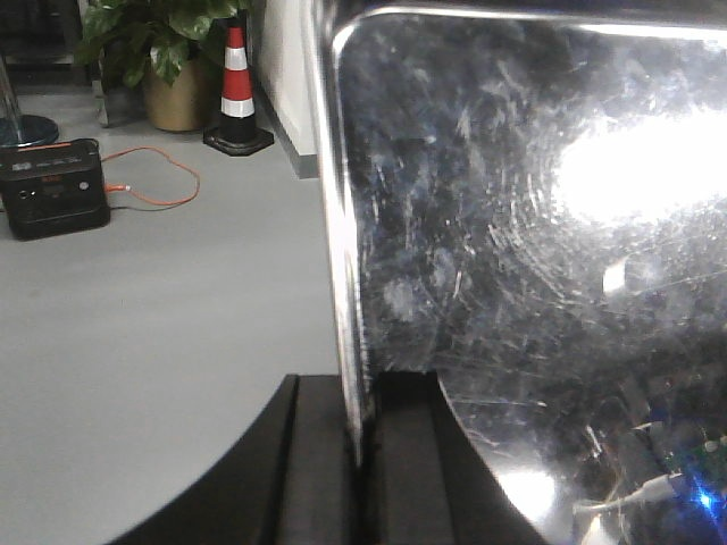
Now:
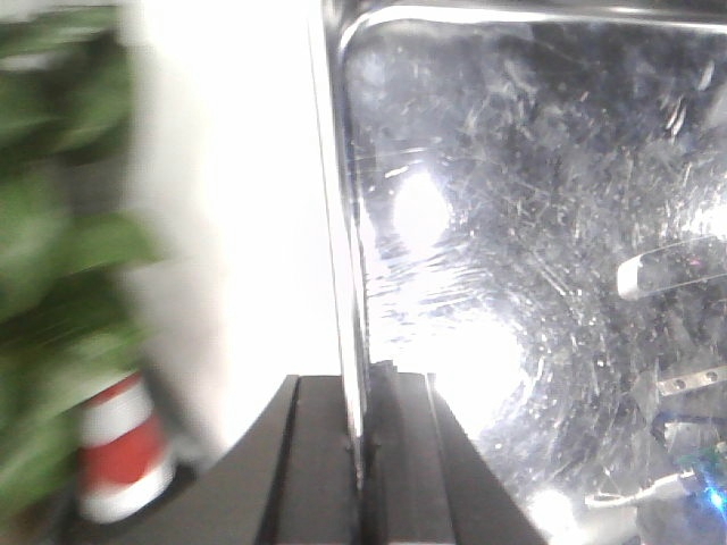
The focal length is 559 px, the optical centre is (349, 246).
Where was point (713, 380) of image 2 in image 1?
[703, 377]
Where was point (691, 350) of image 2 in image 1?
[682, 347]
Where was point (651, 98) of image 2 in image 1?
[641, 97]
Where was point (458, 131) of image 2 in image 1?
[452, 131]
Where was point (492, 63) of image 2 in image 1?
[484, 63]
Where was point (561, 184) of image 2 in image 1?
[554, 183]
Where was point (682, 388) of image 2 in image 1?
[673, 385]
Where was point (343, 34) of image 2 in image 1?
[337, 35]
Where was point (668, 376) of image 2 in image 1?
[660, 373]
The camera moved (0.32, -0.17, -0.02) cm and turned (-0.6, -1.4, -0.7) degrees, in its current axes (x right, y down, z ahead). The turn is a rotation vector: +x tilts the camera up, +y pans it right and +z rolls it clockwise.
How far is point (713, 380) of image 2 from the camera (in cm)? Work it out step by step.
Same point in image 1: (703, 377)
Lens distortion: small
With the camera's turn undone = (703, 377) rotated by (0.6, 1.4, 0.7) degrees = (720, 377)
Shift in x = 720 - 713 = 7 px, too small to triangulate
Depth by eye ≈ 23.8 cm
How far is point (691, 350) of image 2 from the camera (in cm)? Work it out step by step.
Same point in image 1: (682, 347)
Lens distortion: small
With the camera's turn undone = (682, 347) rotated by (0.6, 1.4, 0.7) degrees = (699, 347)
Shift in x = 699 - 691 = 8 px, too small to triangulate
Depth by eye ≈ 23.3 cm
